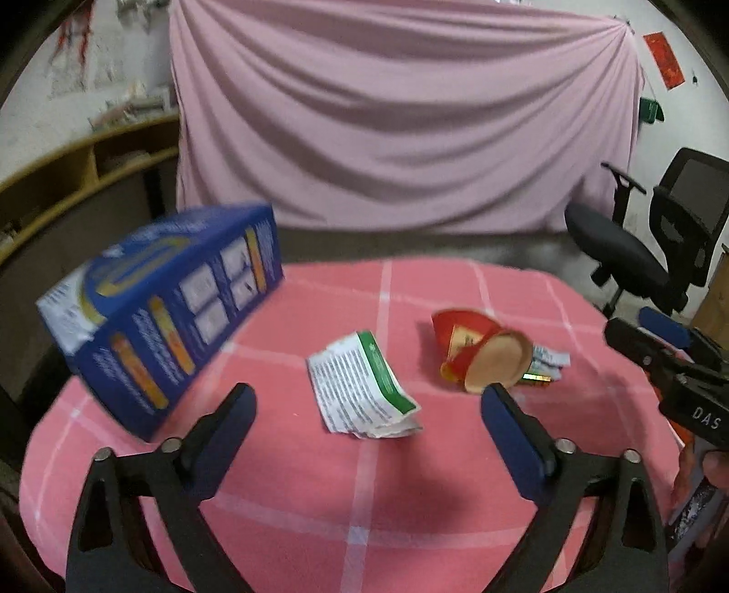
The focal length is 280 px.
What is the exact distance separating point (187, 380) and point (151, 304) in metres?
0.055

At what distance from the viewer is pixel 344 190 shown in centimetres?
90.9

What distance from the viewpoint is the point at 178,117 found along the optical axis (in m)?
0.617

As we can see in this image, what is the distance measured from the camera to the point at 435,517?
10.1cm

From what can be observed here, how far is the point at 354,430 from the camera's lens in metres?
0.136

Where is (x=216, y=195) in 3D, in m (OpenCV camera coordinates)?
(-0.540, -0.405, 0.848)

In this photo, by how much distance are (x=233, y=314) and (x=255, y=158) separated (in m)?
0.860

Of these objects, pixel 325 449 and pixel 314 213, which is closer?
pixel 325 449

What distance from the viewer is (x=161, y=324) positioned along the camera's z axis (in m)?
0.117

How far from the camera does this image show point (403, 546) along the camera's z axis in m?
0.089

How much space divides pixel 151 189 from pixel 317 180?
0.810 meters

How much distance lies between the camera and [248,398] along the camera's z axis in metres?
0.097

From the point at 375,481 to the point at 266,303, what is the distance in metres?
0.161

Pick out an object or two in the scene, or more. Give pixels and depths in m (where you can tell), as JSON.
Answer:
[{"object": "crushed red paper cup", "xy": [479, 351], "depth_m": 0.148}, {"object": "pink checked tablecloth", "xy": [410, 492], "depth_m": 0.113}, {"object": "tilted blue carton", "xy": [168, 314], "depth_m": 0.122}, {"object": "black office chair", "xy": [646, 246]}]

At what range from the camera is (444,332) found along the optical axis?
17.0 cm

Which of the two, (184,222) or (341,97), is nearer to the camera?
(184,222)

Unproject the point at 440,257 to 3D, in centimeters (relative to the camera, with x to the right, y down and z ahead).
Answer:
(31.4, -21.4, 114.0)

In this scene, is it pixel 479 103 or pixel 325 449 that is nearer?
pixel 325 449
